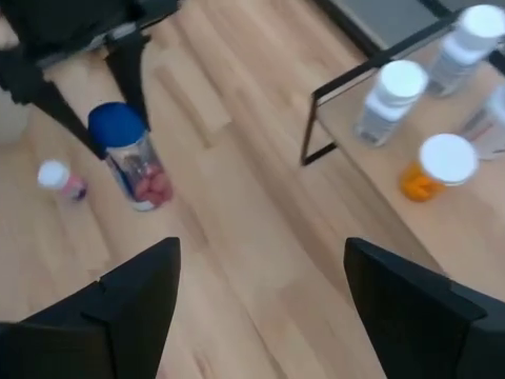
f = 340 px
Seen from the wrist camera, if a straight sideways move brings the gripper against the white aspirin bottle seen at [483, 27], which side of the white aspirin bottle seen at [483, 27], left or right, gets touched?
left

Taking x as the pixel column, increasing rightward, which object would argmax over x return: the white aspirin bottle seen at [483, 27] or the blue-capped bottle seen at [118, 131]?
the white aspirin bottle

